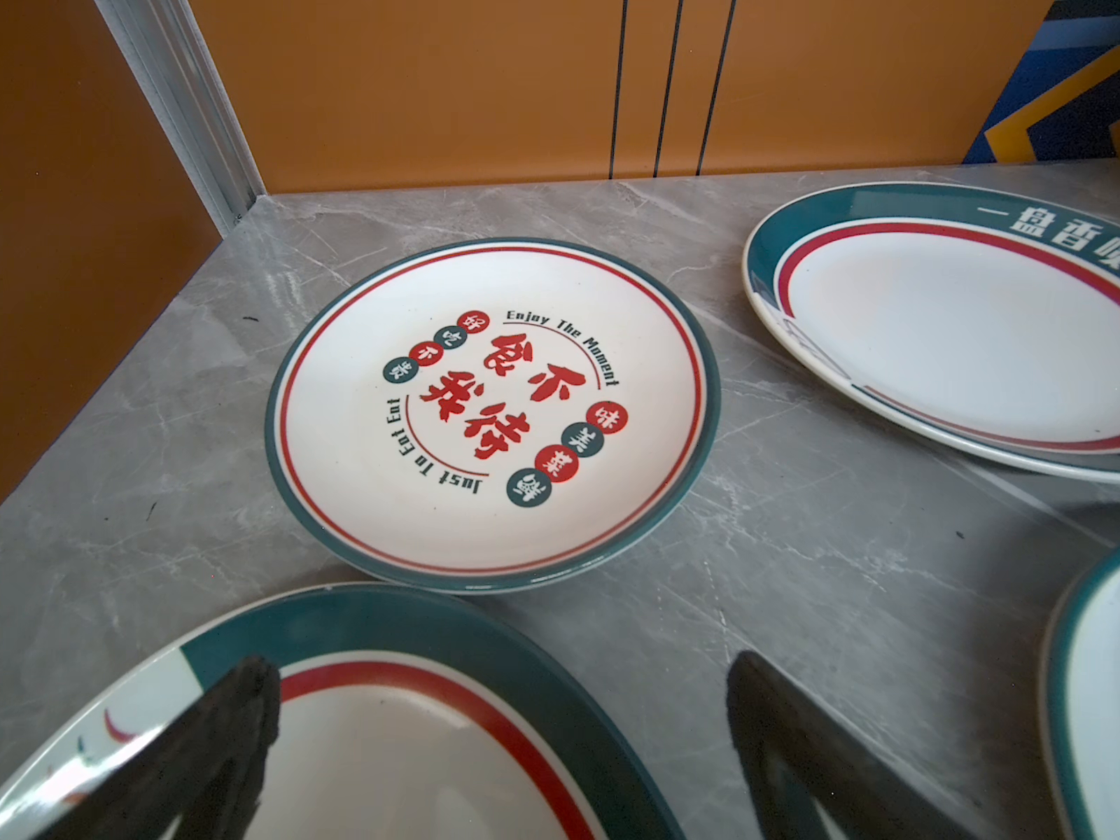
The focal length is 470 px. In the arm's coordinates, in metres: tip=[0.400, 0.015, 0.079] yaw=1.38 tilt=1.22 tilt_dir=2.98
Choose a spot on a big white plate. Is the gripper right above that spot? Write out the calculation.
Big white plate: pixel (445, 736)
Where the gripper would land: (510, 745)
Error right in the image ≈ -0.020 m
Error up in the image ≈ 0.004 m
Image right, in the arm's axes = (cos(yaw), sin(yaw)) = (cos(1.38), sin(1.38)) = (0.190, 0.982)
Image up, in the arm's axes = (-sin(yaw), cos(yaw)) = (-0.982, 0.190)
Move = error right × image right + error up × image up = -0.020 × (0.190, 0.982) + 0.004 × (-0.982, 0.190) = (-0.008, -0.019) m
Target = tip + move = (0.400, 0.015) + (-0.008, -0.019) = (0.392, -0.004) m
Distance to move = √((-0.008)² + (-0.019)²) = 0.021 m
Lined up (within 0.02 m)? 0.021 ≥ 0.02, so no
